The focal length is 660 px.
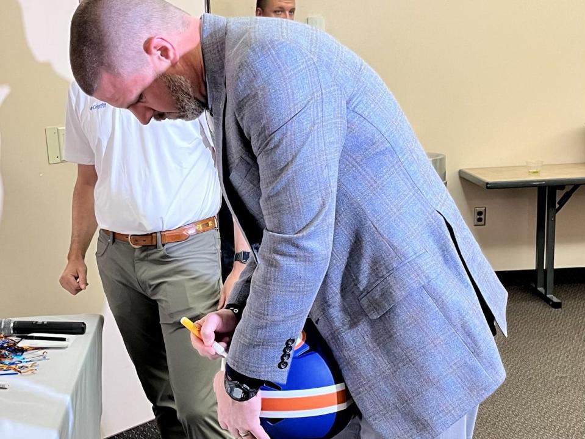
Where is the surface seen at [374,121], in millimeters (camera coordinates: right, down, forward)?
(131, -157, 1052)

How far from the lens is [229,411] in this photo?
3.79 ft

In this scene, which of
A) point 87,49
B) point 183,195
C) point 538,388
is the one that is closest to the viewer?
point 87,49

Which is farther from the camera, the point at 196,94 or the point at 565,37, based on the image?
the point at 565,37

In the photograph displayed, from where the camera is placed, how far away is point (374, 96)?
107 cm

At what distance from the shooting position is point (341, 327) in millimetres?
1145

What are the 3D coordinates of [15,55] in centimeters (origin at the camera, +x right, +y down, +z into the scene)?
(-89, -53, 211)

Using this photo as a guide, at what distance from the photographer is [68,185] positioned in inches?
89.0

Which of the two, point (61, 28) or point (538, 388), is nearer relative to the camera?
point (61, 28)

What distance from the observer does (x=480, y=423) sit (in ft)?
8.36

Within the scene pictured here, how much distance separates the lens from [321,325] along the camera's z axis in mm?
1164

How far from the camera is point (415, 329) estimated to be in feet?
3.62

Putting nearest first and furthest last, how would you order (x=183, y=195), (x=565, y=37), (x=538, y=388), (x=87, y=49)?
(x=87, y=49) < (x=183, y=195) < (x=538, y=388) < (x=565, y=37)

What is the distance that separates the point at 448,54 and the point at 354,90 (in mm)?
3199

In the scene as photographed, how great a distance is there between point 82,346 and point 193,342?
43cm

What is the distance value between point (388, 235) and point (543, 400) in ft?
6.52

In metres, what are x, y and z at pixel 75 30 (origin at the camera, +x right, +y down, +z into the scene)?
(-0.36, -0.31, 1.08)

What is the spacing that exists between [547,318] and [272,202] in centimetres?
306

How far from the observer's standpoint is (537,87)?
160 inches

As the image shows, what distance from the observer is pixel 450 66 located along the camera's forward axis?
13.2 feet

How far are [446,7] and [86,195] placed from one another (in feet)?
8.99

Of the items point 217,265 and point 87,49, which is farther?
point 217,265

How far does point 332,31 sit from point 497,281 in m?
2.99
